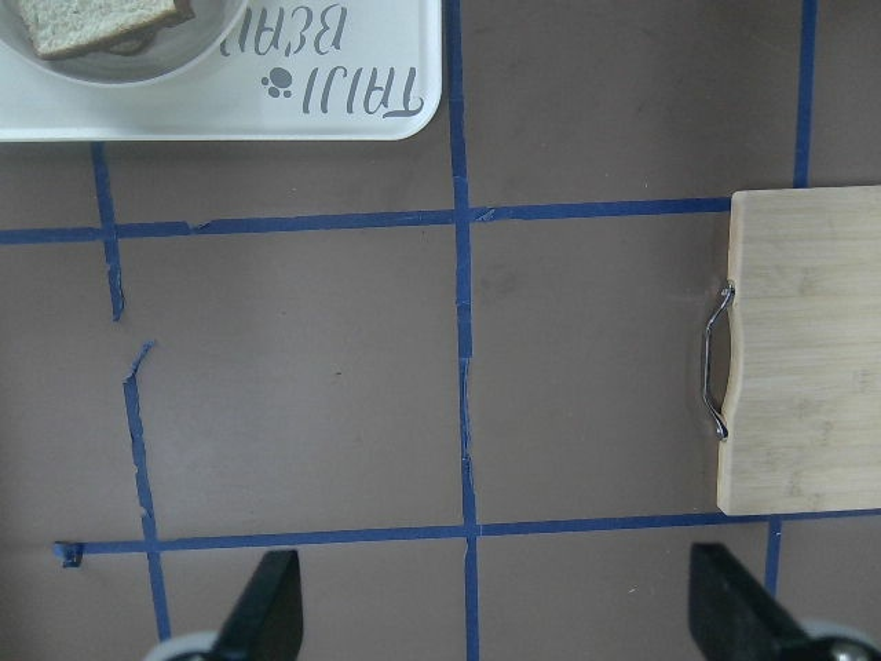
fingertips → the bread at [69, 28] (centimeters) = 40.8
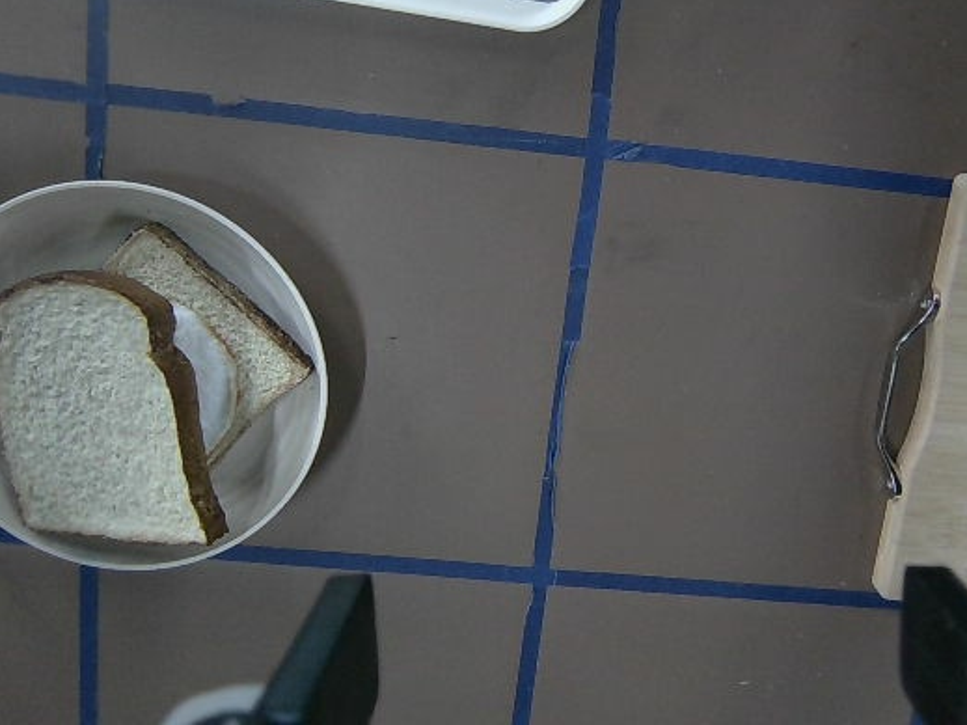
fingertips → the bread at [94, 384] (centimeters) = 33.5
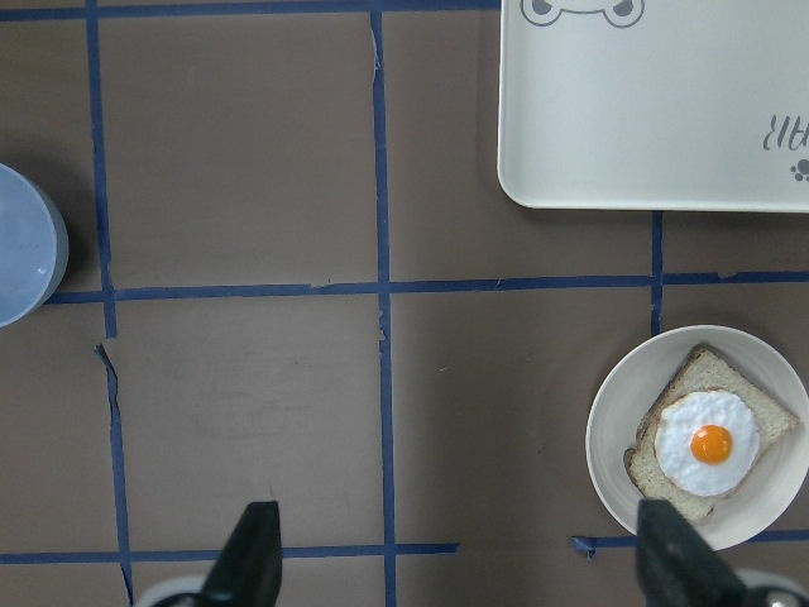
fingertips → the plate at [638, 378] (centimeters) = 40.6
